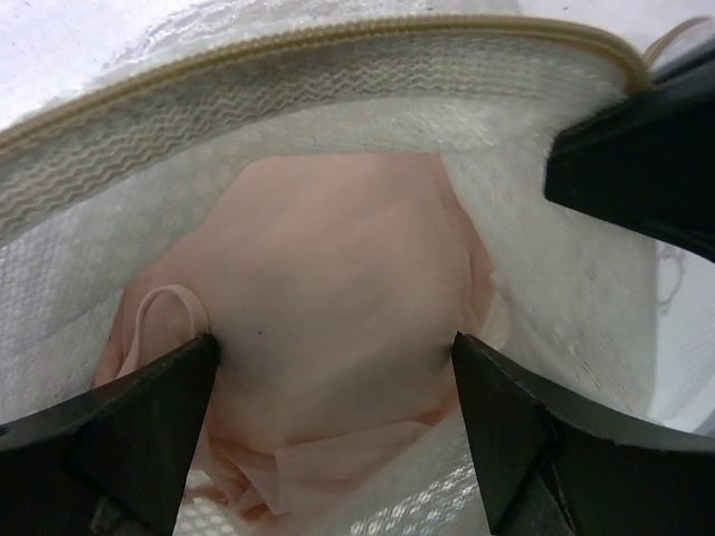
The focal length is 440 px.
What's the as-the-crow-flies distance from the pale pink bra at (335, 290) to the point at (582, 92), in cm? roughly 9.3 centimeters
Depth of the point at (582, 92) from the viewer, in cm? Approximately 6.6 centimeters.
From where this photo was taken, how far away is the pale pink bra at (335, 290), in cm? Depth: 14.1 centimeters.
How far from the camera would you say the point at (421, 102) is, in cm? It's 6.5 centimeters away.
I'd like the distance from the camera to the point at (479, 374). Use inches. 4.6 inches, roughly.
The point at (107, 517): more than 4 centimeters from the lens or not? yes
